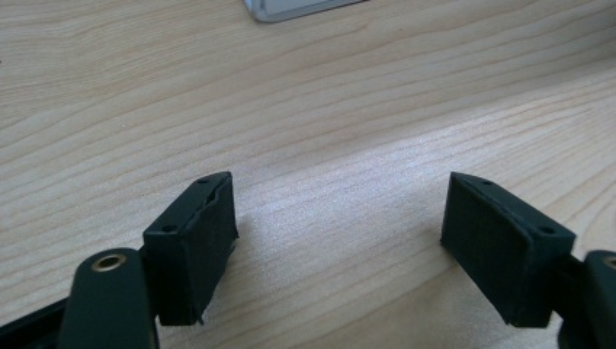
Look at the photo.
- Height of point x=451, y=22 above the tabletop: 0.0 centimeters.
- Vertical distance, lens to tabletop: 10.3 centimeters.
